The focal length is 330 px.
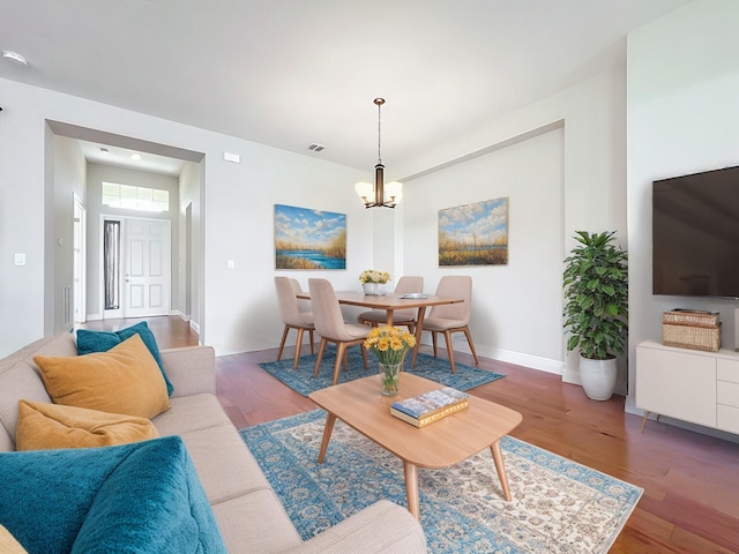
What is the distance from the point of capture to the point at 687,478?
64.4 inches

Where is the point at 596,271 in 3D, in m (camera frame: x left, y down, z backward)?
(-1.73, -0.04, -2.50)

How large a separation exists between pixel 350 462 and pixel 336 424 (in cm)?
42

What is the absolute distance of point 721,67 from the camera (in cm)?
205

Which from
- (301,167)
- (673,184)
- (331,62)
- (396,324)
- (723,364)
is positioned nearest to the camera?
(723,364)

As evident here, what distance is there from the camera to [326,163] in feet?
16.3

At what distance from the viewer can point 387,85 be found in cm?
296

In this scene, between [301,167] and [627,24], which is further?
[301,167]

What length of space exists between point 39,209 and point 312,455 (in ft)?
11.2

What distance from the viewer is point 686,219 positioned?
2.11 metres

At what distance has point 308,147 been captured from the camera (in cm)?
442

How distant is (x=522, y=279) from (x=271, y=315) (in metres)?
3.16

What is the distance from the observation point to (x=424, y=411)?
139 cm

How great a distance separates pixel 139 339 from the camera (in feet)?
4.86

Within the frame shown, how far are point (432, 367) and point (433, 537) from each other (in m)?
2.16

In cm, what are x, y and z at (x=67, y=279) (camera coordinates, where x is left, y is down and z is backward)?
(433, 4, -471)

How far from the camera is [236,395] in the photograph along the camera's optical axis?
2.71 metres

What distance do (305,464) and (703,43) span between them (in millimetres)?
3538

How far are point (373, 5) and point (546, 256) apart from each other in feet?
8.76

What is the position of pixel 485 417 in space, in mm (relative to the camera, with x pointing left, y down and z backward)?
(-511, 617, -1445)

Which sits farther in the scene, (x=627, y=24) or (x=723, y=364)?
(x=627, y=24)

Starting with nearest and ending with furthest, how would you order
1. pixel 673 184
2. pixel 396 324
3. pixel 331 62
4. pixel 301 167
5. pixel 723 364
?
pixel 723 364, pixel 673 184, pixel 331 62, pixel 396 324, pixel 301 167

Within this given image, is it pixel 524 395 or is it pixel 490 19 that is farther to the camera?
pixel 524 395
